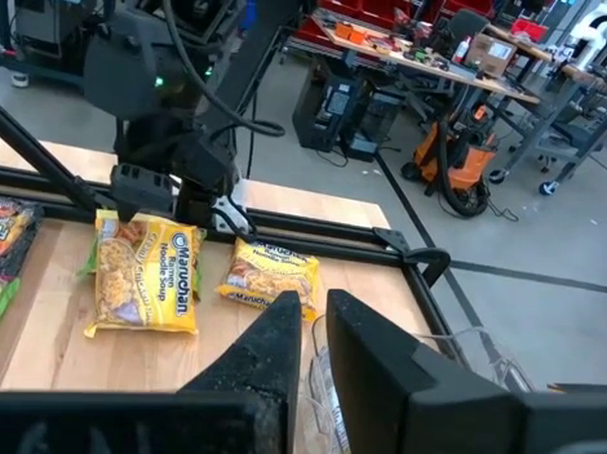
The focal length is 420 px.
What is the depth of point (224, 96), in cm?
53.8
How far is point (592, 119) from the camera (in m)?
3.494
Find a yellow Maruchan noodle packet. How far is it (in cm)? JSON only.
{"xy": [270, 271], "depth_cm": 56.3}
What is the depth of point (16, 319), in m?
0.438
